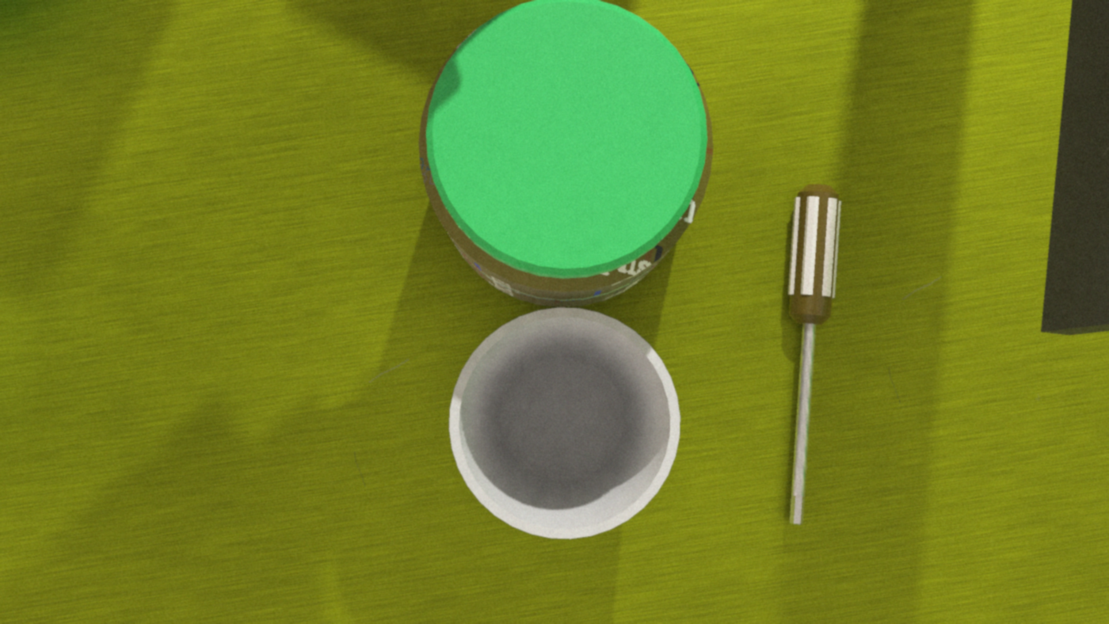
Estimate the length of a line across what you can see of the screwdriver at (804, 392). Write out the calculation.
True span: about 12.0 cm
Opposite edges: (796, 524), (818, 185)
Apparent span = sqrt((818 - 796)^2 + (524 - 185)^2) = 340 px
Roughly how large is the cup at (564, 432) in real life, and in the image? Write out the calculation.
True span: about 7.1 cm
Opposite edges: (564, 308), (564, 538)
Apparent span = 538 - 308 = 230 px
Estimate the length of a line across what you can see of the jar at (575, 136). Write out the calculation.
True span: about 8.8 cm
Opposite edges: (460, 252), (669, 43)
Apparent span = sqrt((669 - 460)^2 + (252 - 43)^2) = 296 px
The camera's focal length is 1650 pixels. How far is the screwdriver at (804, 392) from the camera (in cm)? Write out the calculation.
Distance = focal length * true span / apparent span = 1650 * 12.0 / 340 = 58.2 cm
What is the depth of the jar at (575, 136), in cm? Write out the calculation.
Distance = focal length * true span / apparent span = 1650 * 8.8 / 296 = 49.1 cm
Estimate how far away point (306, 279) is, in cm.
59.8
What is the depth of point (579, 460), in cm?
59.1
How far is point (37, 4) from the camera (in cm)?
60.2
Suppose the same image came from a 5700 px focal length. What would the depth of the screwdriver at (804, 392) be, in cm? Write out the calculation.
Distance = focal length * true span / apparent span = 5700 * 12.0 / 340 = 201.2 cm
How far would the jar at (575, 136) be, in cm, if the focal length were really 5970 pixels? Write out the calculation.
Distance = focal length * true span / apparent span = 5970 * 8.8 / 296 = 177.5 cm
